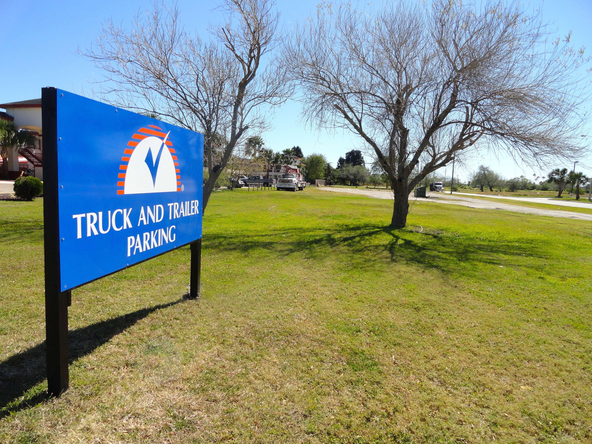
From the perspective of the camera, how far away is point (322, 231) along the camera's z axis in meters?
11.5

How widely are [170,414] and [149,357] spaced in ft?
3.07

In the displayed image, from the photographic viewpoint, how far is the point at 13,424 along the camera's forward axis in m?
2.28

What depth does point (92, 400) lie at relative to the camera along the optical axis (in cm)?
262

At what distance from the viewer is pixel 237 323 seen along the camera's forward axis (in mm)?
4261

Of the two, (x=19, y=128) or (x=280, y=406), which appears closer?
(x=280, y=406)

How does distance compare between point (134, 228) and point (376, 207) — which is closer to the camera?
point (134, 228)

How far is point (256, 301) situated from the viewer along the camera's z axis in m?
5.11

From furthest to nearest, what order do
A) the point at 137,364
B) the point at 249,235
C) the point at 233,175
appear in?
the point at 233,175 > the point at 249,235 > the point at 137,364

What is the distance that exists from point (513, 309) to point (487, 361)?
6.62 ft

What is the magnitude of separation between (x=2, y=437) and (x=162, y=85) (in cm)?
943

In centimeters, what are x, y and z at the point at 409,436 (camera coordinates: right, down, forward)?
(81, 154, 246)

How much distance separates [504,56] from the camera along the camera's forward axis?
384 inches

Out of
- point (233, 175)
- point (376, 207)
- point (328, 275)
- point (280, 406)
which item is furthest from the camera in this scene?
point (233, 175)

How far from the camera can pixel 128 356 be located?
332 cm

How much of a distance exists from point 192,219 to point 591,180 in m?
53.8

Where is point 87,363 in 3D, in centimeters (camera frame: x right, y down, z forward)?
(-192, 130, 314)

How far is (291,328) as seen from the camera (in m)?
4.18

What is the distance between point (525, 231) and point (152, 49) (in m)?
14.1

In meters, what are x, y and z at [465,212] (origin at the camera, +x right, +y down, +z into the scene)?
(10.09, -0.58, 20.41)

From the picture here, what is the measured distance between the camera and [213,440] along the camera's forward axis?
2310 mm

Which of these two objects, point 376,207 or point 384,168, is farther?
point 376,207

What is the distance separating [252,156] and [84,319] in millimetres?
19901
